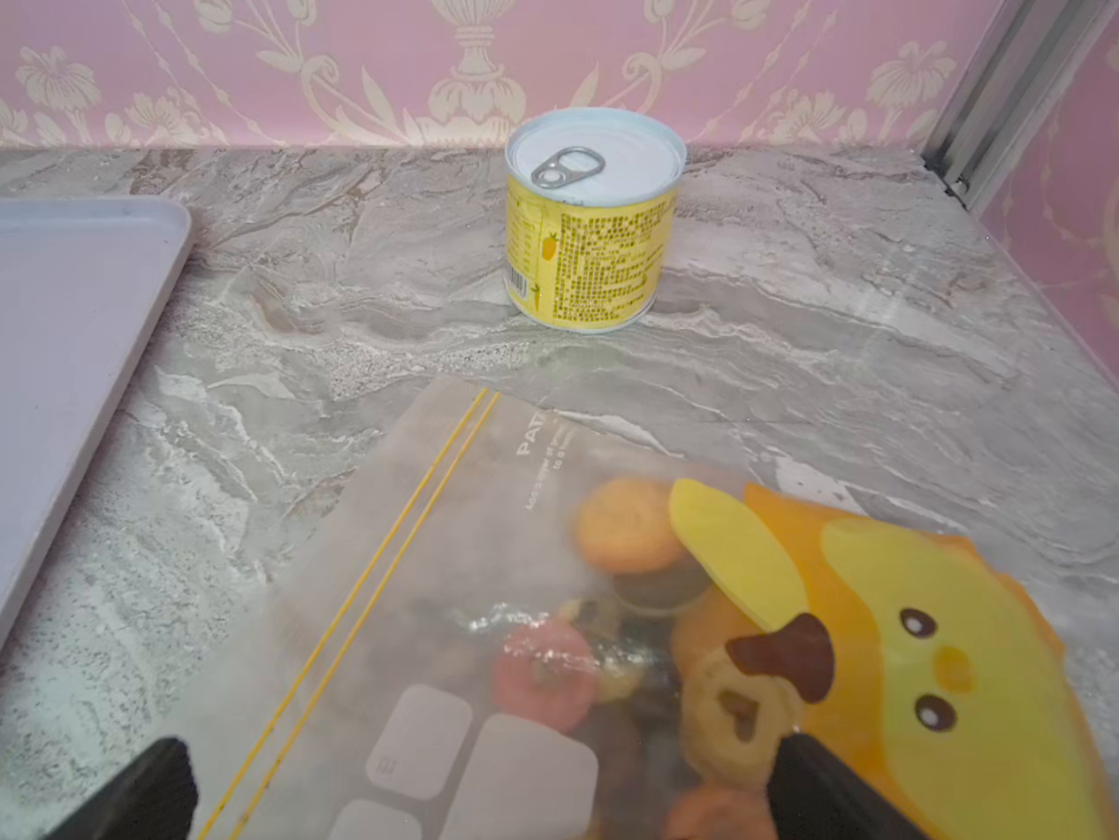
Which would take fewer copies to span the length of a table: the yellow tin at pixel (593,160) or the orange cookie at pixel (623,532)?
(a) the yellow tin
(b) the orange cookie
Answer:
a
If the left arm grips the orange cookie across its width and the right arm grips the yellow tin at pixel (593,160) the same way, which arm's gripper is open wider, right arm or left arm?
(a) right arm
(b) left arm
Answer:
a
